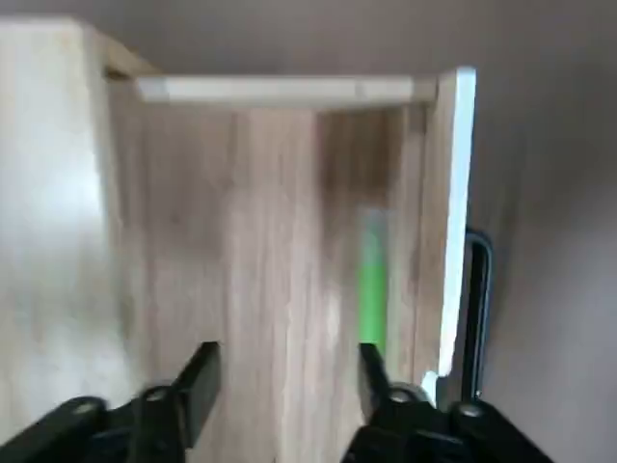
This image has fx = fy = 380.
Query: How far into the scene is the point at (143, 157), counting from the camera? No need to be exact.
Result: 8 inches.
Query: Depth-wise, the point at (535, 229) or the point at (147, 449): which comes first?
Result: The point at (147, 449).
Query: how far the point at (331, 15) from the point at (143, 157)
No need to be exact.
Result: 9 inches.
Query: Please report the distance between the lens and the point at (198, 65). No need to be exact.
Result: 13 inches.
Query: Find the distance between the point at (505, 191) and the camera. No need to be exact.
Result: 14 inches.
